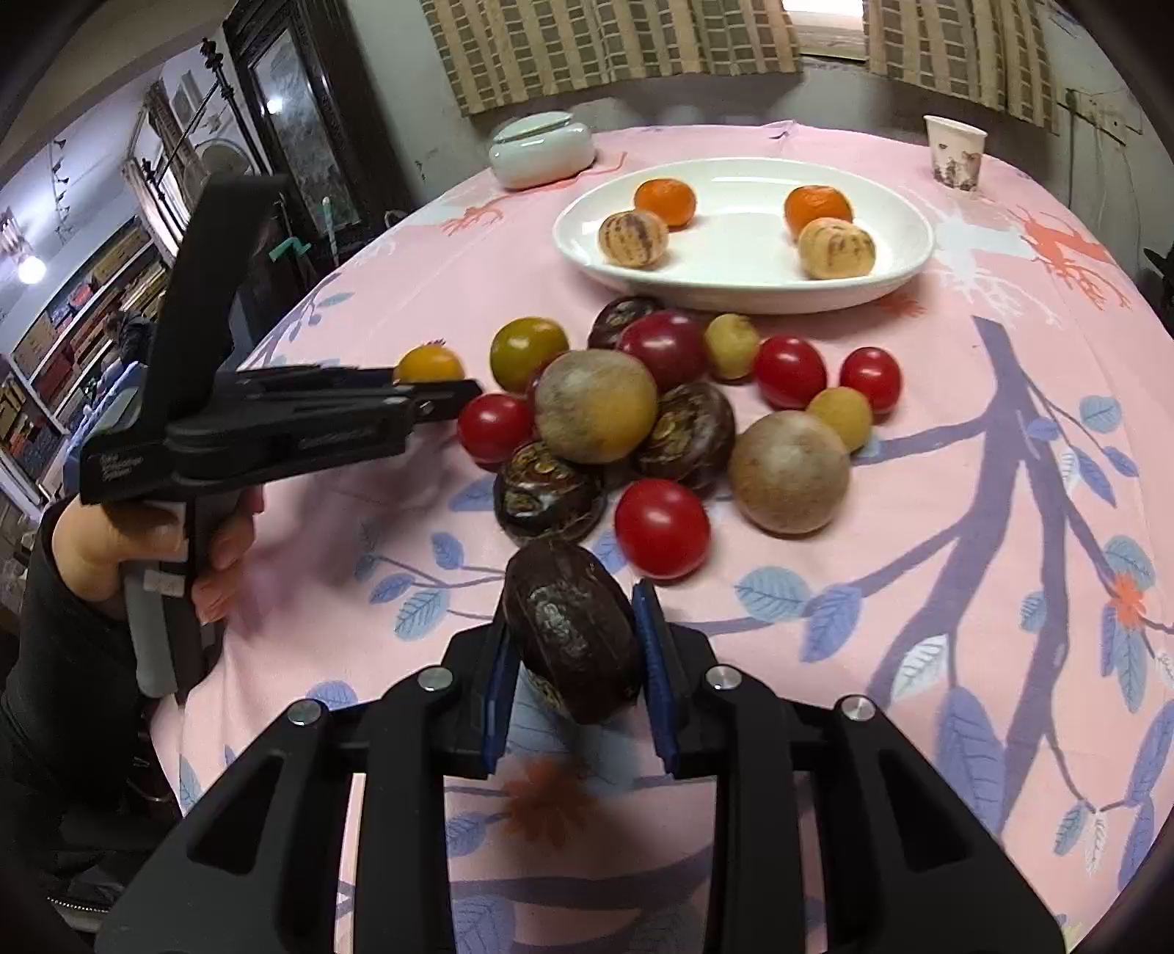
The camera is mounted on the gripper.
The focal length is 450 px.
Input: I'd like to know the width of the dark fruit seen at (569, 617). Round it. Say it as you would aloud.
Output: three centimetres
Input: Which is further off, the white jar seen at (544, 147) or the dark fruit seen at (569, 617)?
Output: the white jar
